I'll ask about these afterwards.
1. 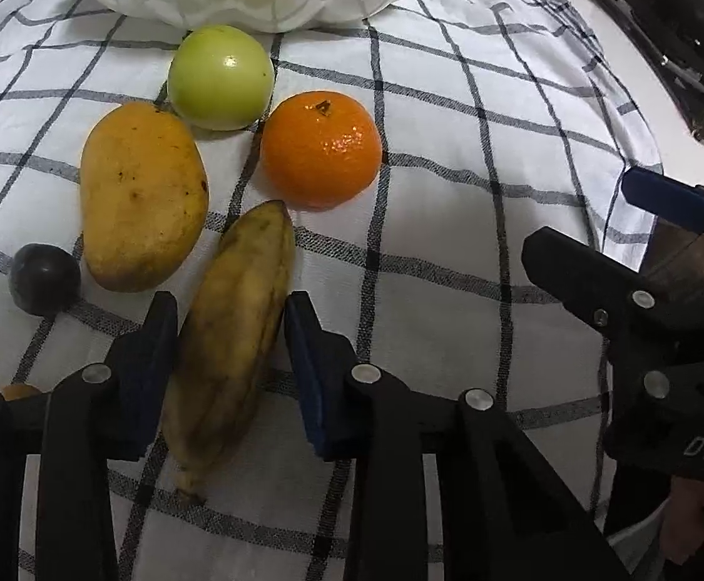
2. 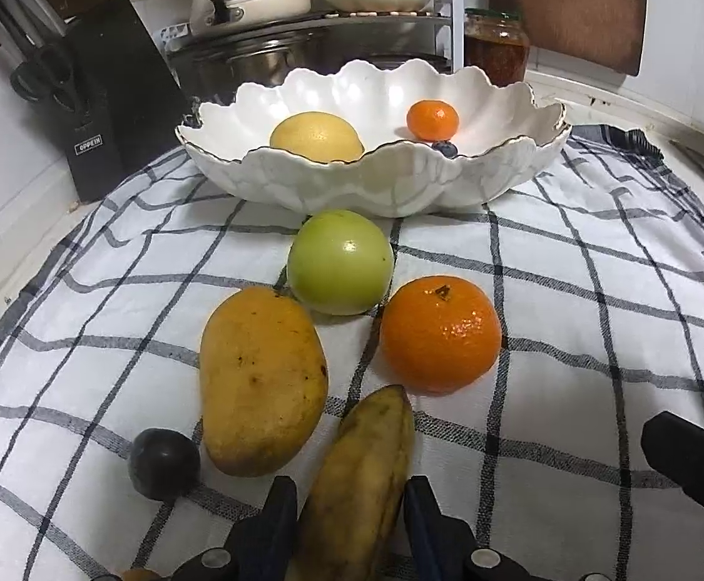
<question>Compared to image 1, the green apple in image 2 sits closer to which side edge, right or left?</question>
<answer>right</answer>
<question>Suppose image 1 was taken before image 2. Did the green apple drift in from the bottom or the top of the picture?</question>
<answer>the top</answer>
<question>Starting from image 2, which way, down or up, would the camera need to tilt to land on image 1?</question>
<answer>down</answer>
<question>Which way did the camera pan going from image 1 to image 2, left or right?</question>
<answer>left</answer>
